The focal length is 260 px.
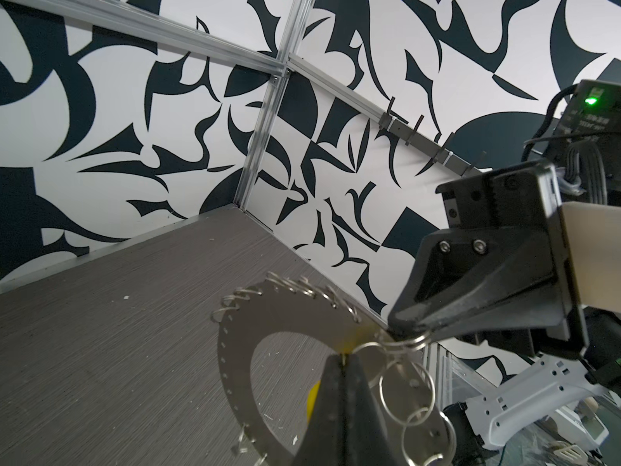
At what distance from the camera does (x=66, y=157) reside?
0.466 meters

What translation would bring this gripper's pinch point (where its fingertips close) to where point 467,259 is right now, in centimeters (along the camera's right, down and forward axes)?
(7.6, -3.4, 3.9)

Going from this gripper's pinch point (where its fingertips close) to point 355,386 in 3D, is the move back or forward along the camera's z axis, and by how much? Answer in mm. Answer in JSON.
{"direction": "back", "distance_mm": 19}

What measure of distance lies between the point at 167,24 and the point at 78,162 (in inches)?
10.26

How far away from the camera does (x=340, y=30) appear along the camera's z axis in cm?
62.2

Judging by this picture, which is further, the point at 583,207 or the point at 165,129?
the point at 165,129

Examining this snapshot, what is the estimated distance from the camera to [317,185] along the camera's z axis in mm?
783

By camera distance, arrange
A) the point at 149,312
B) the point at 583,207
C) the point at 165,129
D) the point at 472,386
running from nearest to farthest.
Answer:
the point at 583,207, the point at 149,312, the point at 165,129, the point at 472,386

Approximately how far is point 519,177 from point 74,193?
646 millimetres

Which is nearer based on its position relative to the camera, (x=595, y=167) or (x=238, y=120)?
(x=595, y=167)

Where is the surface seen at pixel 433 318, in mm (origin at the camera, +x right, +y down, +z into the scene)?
(50, 32, 100)

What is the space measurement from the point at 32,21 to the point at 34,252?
0.342 metres

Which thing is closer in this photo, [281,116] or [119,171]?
[119,171]

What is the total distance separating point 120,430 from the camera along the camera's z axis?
1.296ft

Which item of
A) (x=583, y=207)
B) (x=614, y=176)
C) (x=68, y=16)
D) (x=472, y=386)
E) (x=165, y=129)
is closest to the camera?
(x=583, y=207)

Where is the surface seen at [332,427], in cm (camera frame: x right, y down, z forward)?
(0.6, 4.4, 6.4)

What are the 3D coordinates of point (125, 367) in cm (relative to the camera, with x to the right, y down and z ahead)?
(-28.3, 19.4, 45.0)

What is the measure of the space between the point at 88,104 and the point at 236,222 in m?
0.427

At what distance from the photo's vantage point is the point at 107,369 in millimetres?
440

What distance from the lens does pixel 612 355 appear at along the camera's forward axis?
30.3 centimetres

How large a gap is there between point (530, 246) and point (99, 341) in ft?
1.904

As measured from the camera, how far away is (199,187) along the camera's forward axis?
0.751 m

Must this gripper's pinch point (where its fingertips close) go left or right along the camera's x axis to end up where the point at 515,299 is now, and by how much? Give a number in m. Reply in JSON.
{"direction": "right", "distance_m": 0.079}

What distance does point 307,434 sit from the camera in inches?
2.50

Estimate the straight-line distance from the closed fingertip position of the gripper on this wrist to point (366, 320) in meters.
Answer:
0.022

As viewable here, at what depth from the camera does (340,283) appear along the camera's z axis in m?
0.857

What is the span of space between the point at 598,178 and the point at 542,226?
0.076 metres
